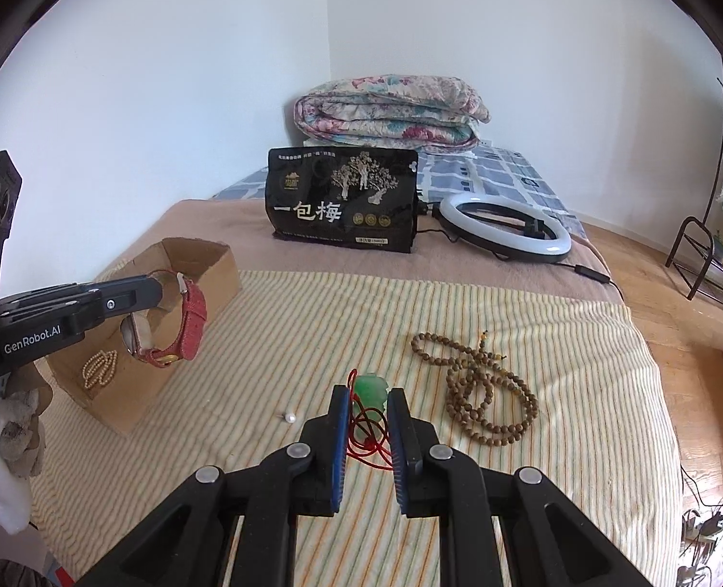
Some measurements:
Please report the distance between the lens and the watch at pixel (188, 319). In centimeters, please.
The depth of the watch at pixel (188, 319) is 14.2 centimeters.
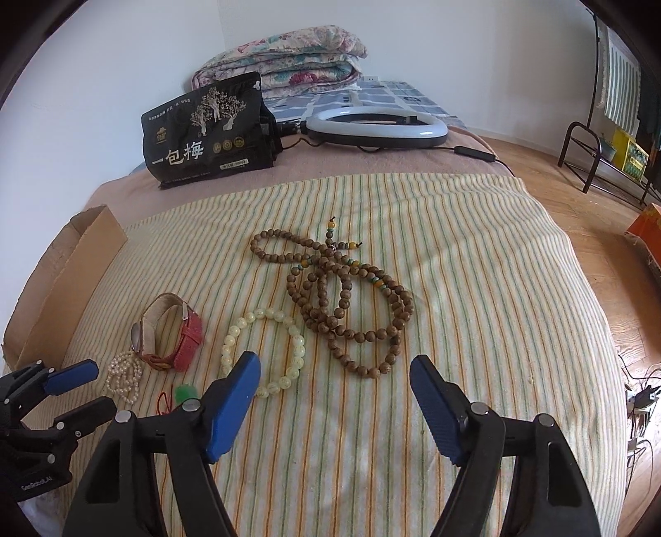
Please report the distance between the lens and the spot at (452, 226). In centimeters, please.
The depth of the spot at (452, 226) is 20.9 centimeters.
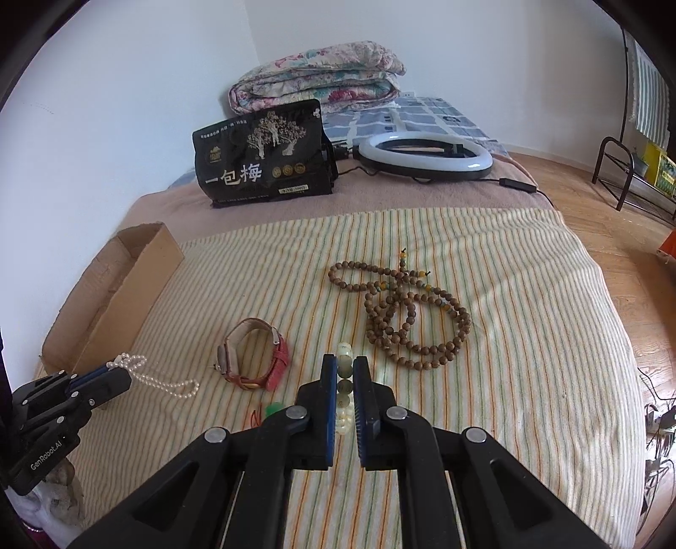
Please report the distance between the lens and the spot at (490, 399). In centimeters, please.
The depth of the spot at (490, 399) is 15.7 centimeters.
